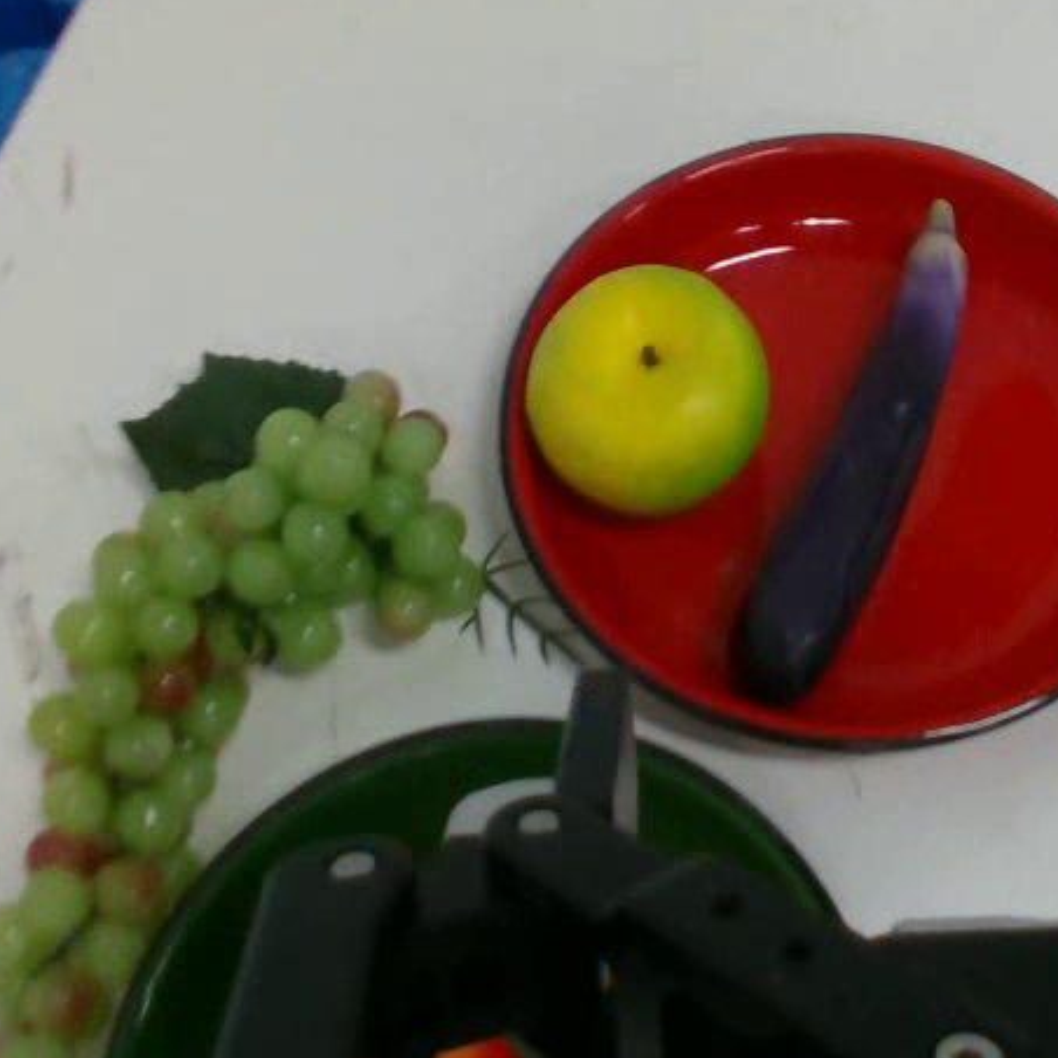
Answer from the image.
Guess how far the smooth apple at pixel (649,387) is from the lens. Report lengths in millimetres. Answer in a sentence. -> The smooth apple at pixel (649,387) sits 458 mm from the camera.
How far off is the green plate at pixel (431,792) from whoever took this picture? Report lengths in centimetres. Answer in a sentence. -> The camera is separated from the green plate at pixel (431,792) by 45.2 cm.
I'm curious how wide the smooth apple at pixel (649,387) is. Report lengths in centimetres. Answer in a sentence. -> Side to side, the width of the smooth apple at pixel (649,387) is about 8.3 cm.
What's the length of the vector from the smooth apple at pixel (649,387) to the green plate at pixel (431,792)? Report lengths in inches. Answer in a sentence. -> The smooth apple at pixel (649,387) and the green plate at pixel (431,792) are 5.8 in apart.
